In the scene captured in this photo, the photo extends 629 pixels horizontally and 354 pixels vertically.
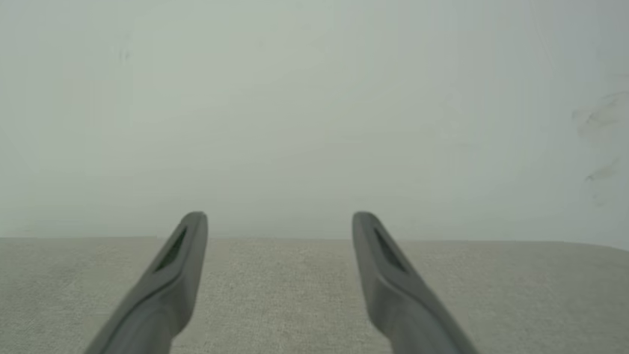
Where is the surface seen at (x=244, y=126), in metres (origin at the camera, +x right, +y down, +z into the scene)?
(-0.118, -0.085, 0.620)

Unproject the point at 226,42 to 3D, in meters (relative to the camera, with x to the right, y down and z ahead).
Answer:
(-0.139, -0.212, 0.578)

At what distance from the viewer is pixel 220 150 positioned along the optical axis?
63.6cm

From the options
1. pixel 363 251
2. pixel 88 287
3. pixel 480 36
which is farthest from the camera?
pixel 480 36

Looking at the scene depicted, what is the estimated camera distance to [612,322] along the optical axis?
32.7cm

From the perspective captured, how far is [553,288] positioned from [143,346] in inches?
16.28

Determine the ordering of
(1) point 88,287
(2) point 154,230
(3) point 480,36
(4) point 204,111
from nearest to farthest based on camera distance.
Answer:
(1) point 88,287
(3) point 480,36
(4) point 204,111
(2) point 154,230

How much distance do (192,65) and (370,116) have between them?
30.0 cm

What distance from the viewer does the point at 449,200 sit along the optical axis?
0.637 meters

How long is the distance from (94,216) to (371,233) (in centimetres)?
76.9

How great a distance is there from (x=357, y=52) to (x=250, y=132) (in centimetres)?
21.1

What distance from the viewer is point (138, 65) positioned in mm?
598

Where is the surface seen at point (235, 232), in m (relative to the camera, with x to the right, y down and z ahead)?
(-0.152, 0.106, 0.687)

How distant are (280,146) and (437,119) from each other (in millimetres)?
251

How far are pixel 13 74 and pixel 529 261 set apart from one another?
863 millimetres

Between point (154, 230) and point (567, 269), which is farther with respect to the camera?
point (154, 230)

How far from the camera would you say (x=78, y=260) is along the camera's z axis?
1.425 ft

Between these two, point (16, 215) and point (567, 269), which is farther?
point (16, 215)

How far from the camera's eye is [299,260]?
0.426m

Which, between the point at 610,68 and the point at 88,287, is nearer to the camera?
the point at 88,287

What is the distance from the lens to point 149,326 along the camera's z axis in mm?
69

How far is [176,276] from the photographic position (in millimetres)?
81

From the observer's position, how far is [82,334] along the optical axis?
0.988 ft
